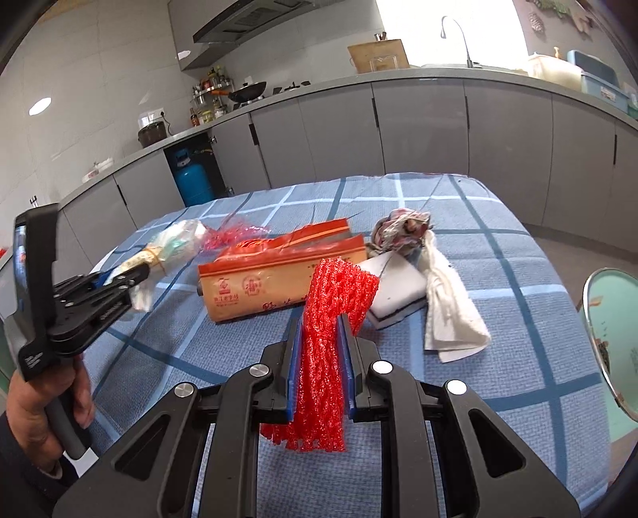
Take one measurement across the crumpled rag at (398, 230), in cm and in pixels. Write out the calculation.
Real span ~ 4.2 cm
Edge pixels: (398, 209), (400, 254)
Span in pixels = sqrt((400 - 398)**2 + (254 - 209)**2) = 45 px
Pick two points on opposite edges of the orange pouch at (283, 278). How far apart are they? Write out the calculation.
Real span ~ 6.5 cm
Edge pixels: (273, 238), (290, 305)
Span in pixels = sqrt((290 - 273)**2 + (305 - 238)**2) = 69 px
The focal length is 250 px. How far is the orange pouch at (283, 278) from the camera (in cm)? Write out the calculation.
Distance from the camera = focal length * real span / span in pixels = 250 * 6.5 / 69 = 23.6 cm
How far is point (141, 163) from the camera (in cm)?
117.0
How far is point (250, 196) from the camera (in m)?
0.515
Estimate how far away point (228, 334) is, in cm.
21.3
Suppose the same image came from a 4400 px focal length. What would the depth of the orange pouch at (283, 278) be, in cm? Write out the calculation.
Distance from the camera = focal length * real span / span in pixels = 4400 * 6.5 / 69 = 414.5 cm
